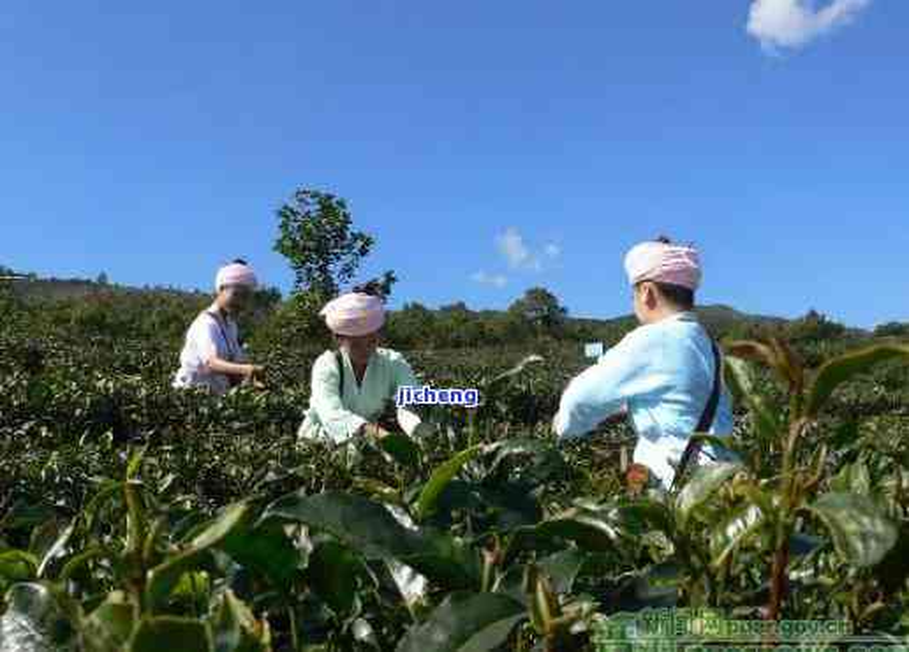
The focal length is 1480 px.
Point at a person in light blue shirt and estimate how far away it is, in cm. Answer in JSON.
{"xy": [654, 367], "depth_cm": 447.3}
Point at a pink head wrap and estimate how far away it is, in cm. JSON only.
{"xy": [665, 265], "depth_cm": 457.3}
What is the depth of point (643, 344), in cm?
447.1
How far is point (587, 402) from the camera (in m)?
4.512
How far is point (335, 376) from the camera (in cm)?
600.6
